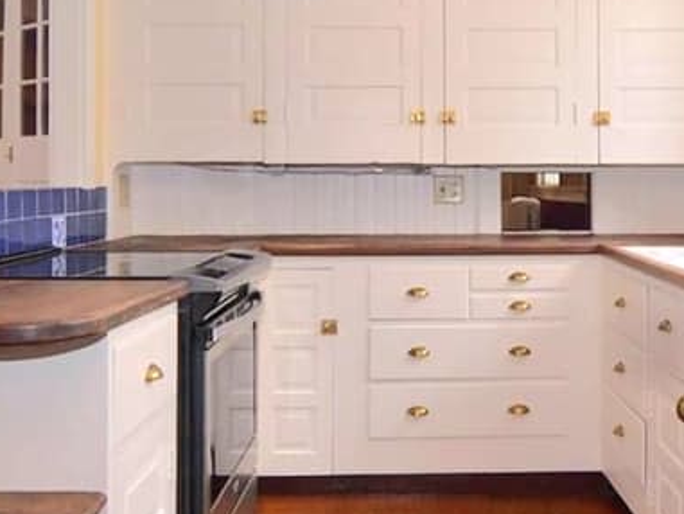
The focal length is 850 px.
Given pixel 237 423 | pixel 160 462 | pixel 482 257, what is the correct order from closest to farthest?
pixel 160 462 < pixel 237 423 < pixel 482 257

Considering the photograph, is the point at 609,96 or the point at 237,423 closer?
the point at 237,423

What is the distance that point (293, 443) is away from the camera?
2997mm

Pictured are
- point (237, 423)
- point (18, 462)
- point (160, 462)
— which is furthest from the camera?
point (237, 423)

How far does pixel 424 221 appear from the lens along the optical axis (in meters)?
3.40

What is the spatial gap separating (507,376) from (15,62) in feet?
7.28

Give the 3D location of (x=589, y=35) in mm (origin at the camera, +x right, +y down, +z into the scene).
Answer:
(904, -812, 2984)

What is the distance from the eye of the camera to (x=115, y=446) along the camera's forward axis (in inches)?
65.6

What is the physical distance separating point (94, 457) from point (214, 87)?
1.80 meters

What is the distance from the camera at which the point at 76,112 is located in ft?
10.3

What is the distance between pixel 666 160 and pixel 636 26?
20.1 inches

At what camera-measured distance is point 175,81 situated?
10.3 ft

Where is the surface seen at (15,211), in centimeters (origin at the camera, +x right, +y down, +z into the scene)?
(-93, -14, 264)

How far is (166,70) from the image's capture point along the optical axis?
3149 millimetres

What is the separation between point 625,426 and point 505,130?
113cm

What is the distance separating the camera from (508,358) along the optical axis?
2.91 meters

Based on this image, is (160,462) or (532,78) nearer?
(160,462)

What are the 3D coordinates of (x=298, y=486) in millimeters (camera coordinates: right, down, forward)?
(-140, 804, 3106)

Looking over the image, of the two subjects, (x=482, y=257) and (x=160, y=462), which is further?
(x=482, y=257)

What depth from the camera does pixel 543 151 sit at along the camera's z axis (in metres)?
3.04

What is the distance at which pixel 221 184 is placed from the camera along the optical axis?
137 inches

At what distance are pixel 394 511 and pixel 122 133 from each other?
163 centimetres

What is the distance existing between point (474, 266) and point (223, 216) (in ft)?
3.63
